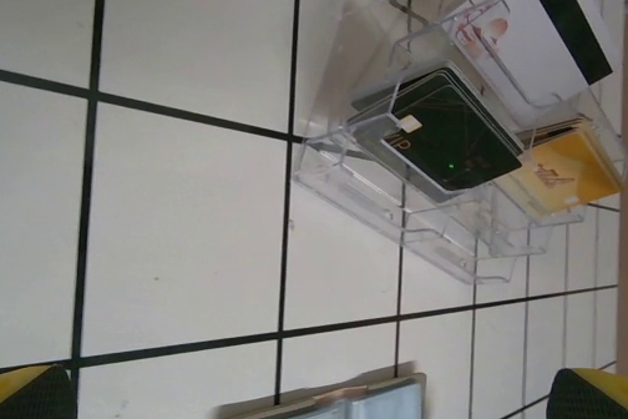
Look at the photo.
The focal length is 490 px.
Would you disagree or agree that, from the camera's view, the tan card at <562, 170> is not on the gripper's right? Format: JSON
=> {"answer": "disagree"}
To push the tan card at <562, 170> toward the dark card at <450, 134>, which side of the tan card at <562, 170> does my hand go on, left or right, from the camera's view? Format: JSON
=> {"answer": "right"}
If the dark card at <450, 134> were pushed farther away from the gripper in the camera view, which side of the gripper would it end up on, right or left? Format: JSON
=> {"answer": "right"}
